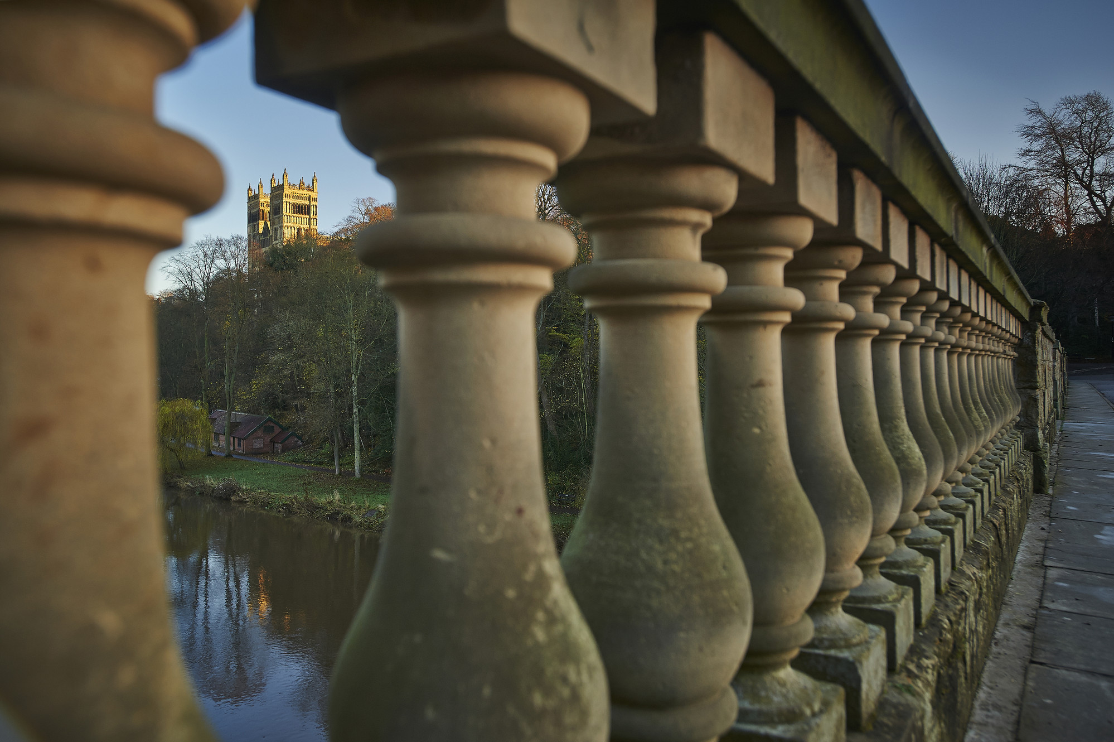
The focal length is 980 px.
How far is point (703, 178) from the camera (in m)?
1.235
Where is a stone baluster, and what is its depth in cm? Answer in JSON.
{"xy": [764, 437], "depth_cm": 128.7}
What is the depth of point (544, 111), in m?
1.173
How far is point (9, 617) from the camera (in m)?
1.107
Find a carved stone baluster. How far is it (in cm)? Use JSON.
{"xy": [830, 451], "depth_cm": 134.4}
